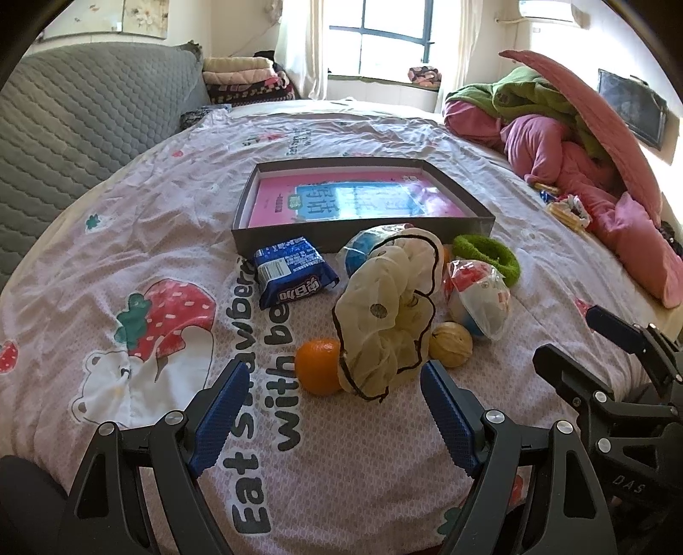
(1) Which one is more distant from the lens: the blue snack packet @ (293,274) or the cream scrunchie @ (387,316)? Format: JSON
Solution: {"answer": "blue snack packet"}
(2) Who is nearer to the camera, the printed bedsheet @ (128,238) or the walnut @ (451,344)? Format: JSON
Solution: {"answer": "walnut"}
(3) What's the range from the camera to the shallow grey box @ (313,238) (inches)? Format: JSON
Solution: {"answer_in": 10.0}
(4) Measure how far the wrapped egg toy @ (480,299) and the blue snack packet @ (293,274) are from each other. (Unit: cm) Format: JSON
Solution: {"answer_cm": 14.4}
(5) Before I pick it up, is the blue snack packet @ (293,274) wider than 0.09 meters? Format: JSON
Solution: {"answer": false}
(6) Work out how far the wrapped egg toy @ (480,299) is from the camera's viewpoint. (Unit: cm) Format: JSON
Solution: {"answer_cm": 17.0}
